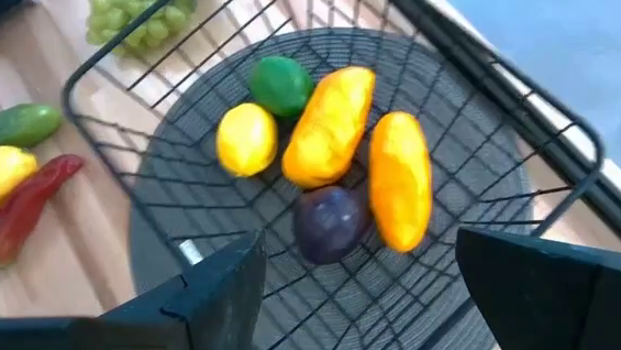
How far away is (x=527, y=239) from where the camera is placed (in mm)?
82

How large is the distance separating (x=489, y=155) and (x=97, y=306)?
1.277ft

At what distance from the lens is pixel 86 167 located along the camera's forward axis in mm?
376

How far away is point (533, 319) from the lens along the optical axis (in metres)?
0.07

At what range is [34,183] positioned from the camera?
1.158ft

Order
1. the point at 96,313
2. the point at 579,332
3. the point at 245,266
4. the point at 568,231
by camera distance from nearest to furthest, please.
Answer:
the point at 579,332 → the point at 245,266 → the point at 568,231 → the point at 96,313

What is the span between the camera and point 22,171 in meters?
0.36

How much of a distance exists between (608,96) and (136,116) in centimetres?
46.3

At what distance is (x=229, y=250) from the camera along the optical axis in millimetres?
89

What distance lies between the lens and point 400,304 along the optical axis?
300 mm

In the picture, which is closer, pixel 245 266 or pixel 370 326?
pixel 245 266

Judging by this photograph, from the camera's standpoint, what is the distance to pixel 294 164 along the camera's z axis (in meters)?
0.30

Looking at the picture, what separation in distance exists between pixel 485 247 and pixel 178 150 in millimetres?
333

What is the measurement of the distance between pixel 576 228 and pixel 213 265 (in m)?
0.33

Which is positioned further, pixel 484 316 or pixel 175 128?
pixel 175 128

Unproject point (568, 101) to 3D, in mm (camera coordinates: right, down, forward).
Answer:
(240, -68, 317)

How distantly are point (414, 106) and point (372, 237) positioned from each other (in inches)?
5.18

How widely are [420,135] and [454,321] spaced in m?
0.15

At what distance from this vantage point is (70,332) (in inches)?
1.48

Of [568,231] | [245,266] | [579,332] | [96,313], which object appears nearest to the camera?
[579,332]

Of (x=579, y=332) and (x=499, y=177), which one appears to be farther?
(x=499, y=177)

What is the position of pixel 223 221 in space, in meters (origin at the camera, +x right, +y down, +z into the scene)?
(-0.081, 0.044, 0.340)

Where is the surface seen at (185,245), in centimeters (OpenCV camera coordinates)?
(-11.7, 6.7, 34.0)
